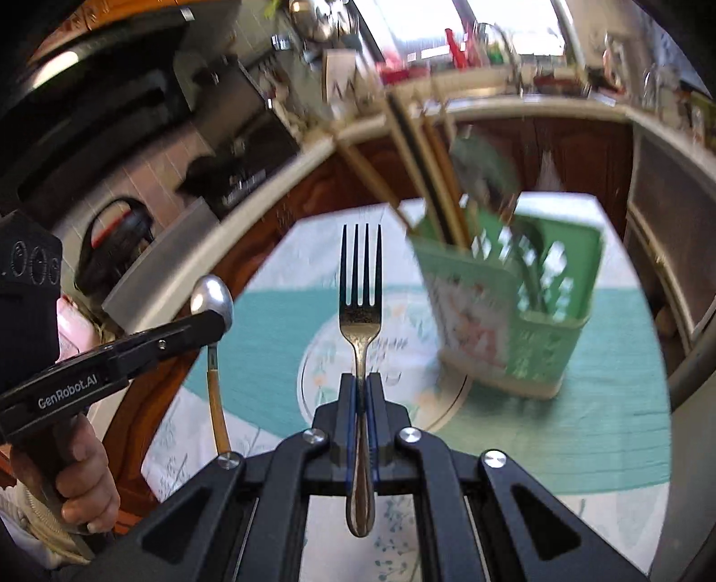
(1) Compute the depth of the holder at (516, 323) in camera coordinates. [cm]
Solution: 15.3
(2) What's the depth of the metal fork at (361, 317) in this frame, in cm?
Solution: 13.4
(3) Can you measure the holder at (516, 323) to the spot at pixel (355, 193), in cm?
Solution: 99.7
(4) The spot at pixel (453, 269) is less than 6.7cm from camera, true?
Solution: no
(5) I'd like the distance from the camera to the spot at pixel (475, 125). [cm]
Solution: 70.8
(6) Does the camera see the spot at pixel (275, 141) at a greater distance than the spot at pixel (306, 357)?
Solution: yes
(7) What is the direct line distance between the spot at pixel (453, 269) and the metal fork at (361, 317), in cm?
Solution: 6.7
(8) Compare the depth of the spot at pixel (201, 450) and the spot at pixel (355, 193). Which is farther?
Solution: spot at pixel (355, 193)
